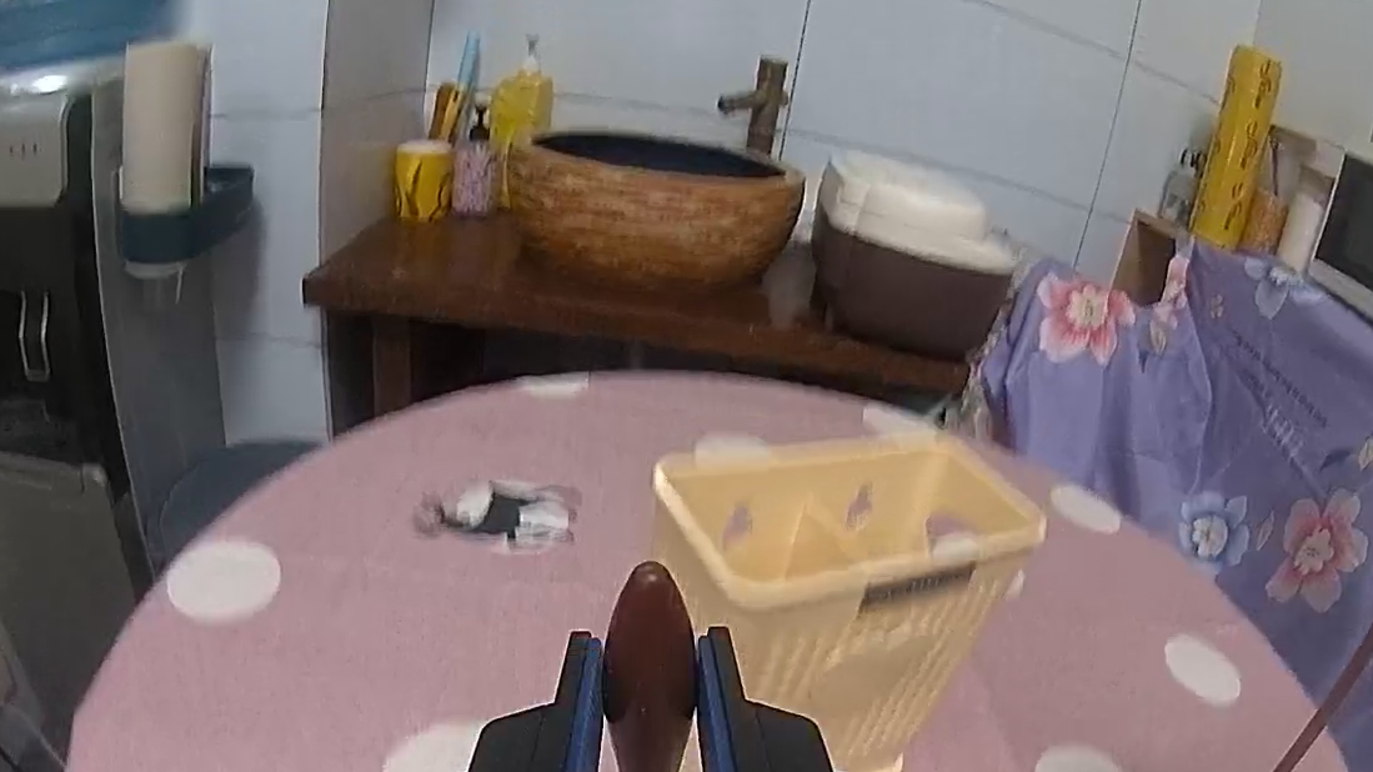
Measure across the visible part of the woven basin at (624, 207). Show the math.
Real span ~ 34.2 cm
Opposite edges: (509, 194), (792, 227)
Apparent span = sqrt((792 - 509)**2 + (227 - 194)**2) = 285 px
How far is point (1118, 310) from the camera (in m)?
0.805
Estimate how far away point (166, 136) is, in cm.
57.9
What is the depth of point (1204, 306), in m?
0.969
